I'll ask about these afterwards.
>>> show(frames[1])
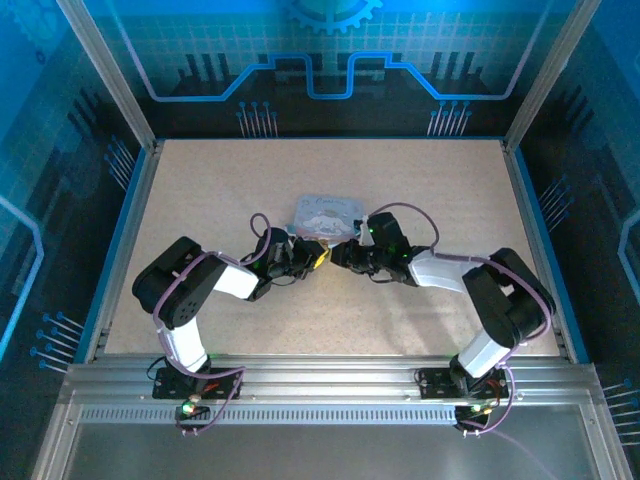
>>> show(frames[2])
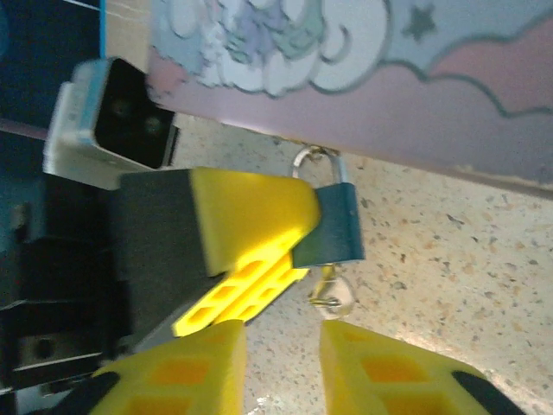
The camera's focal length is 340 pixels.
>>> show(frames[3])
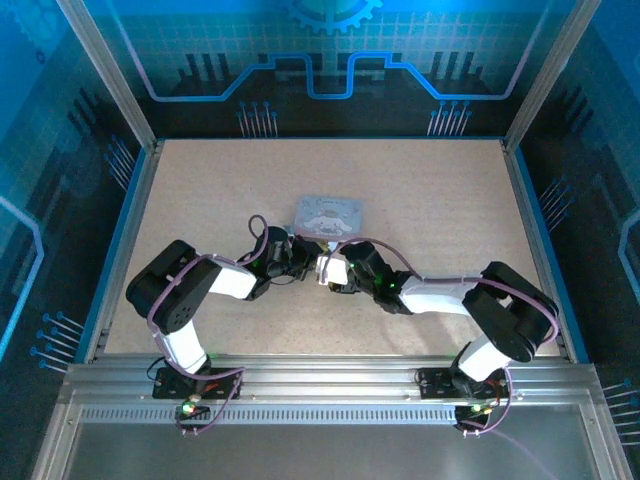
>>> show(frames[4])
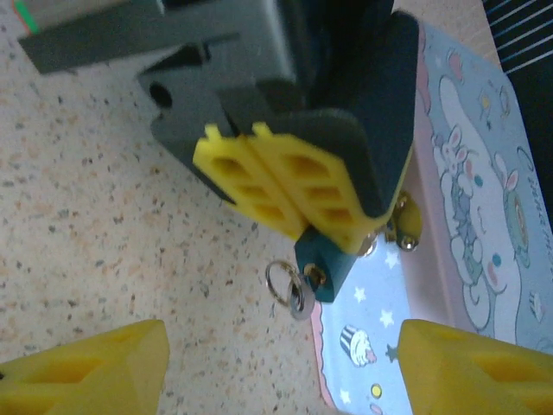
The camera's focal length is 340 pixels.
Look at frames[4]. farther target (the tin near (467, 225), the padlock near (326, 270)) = the tin
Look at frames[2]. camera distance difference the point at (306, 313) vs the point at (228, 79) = 87 mm
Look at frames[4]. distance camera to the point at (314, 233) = 103 mm
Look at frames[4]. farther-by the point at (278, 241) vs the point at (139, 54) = 108 mm
